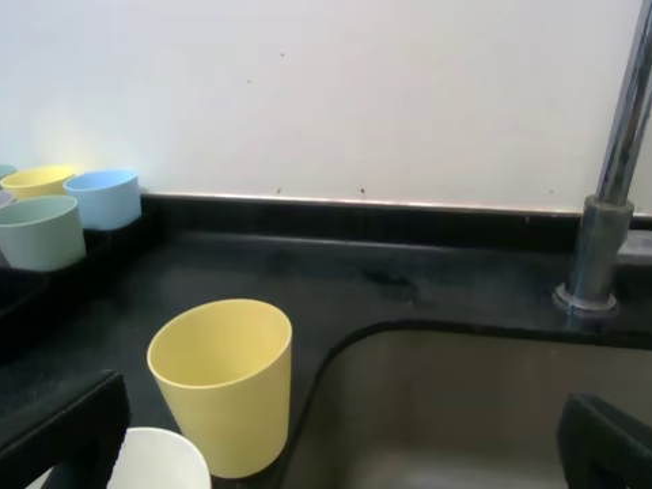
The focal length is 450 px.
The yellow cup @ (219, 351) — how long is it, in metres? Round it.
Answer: Around 0.10 metres.
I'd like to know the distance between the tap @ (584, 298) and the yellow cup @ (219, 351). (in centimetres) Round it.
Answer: Around 31 centimetres.
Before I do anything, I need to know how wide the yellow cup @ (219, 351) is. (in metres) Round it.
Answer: Around 0.07 metres.
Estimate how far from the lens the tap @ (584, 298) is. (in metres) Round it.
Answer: Around 0.39 metres.
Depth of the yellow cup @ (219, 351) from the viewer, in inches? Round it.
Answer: Around 11 inches.
